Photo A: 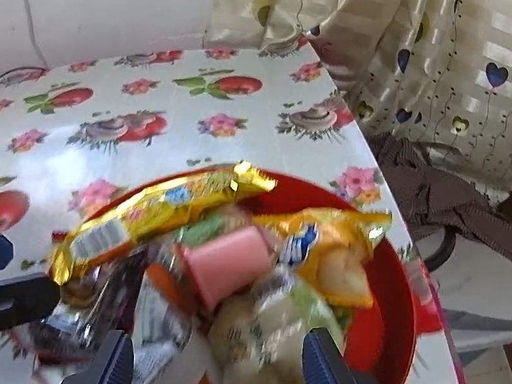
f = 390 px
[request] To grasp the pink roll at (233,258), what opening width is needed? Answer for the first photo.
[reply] 0.028 m.
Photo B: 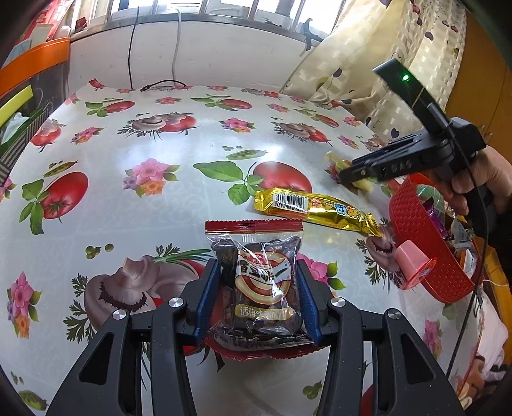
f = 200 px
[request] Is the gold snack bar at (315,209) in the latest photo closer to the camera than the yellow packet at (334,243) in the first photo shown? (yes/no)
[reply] Yes.
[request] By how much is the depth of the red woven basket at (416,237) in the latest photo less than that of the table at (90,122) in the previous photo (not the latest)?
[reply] 0.295 m.
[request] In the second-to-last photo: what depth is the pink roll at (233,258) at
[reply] 0.195 m.
